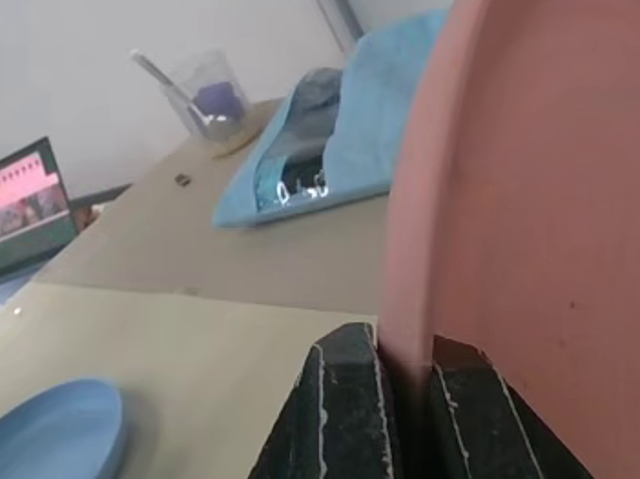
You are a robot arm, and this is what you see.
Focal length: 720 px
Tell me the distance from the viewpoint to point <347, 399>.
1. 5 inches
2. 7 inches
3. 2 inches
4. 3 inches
4
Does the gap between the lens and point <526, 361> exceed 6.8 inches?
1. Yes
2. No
2
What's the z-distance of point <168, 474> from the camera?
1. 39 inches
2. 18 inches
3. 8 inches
2
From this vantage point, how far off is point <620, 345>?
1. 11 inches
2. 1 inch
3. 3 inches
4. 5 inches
4
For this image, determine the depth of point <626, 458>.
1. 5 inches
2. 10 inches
1
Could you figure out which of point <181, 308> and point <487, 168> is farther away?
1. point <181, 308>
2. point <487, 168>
1
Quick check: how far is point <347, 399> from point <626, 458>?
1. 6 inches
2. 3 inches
2
